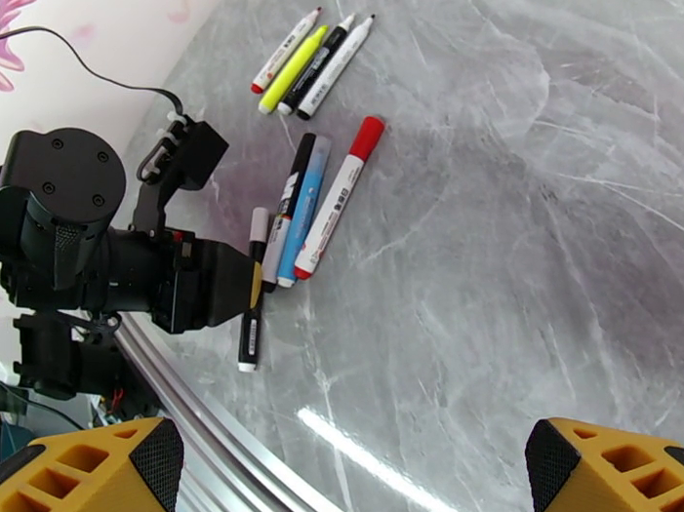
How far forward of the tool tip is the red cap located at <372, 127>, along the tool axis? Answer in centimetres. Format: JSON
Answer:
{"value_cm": 28.3}
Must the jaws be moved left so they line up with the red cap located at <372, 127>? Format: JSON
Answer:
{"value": false}
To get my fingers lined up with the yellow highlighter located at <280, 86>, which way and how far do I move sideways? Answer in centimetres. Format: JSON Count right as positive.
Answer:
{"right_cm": -7.6}
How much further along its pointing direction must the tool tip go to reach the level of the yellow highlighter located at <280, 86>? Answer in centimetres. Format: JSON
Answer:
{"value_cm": 37.8}
